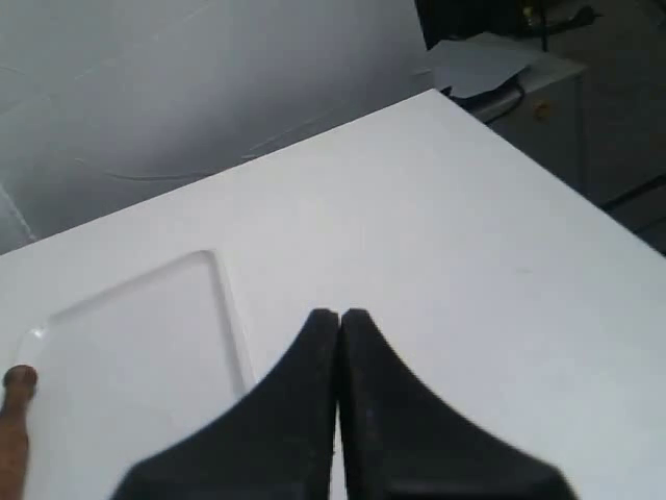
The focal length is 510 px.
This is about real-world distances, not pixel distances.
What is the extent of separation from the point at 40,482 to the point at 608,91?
235.4cm

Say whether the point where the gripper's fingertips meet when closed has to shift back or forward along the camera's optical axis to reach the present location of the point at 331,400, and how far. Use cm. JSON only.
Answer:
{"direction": "back", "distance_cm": 3.9}

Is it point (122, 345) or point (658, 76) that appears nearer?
point (122, 345)

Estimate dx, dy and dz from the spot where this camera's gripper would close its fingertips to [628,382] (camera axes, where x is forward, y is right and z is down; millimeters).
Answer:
(170, 165, 52)

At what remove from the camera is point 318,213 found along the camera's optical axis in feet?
1.747

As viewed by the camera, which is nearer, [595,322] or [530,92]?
[595,322]

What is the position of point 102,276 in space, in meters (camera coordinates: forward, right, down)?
(0.551, -0.245, 0.050)

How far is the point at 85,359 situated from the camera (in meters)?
0.443

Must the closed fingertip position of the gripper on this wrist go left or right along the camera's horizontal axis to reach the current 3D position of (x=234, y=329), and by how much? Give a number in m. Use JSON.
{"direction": "left", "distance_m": 0.080}

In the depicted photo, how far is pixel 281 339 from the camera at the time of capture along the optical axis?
1.302 feet

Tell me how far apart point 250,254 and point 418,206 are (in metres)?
0.171

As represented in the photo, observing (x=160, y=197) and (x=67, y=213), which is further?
(x=67, y=213)

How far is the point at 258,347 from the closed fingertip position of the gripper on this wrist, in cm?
28.8

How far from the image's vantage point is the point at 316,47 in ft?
2.503

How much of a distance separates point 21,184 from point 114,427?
0.531m

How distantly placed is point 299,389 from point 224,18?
0.729 metres

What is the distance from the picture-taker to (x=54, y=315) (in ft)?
1.655

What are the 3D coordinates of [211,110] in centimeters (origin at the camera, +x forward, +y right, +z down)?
(77.1, -18.0, -17.8)

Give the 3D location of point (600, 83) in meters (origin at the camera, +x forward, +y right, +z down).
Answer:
(2.205, 1.145, -0.621)

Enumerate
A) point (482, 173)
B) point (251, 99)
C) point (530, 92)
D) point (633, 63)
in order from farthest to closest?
1. point (633, 63)
2. point (530, 92)
3. point (251, 99)
4. point (482, 173)

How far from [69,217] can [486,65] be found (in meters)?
0.835

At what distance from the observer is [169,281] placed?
507 mm

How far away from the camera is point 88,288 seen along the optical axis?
0.541m

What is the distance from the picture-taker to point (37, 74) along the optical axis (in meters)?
0.698

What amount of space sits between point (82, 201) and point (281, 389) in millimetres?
802

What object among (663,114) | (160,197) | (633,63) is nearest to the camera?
(160,197)

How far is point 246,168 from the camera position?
2.220 ft
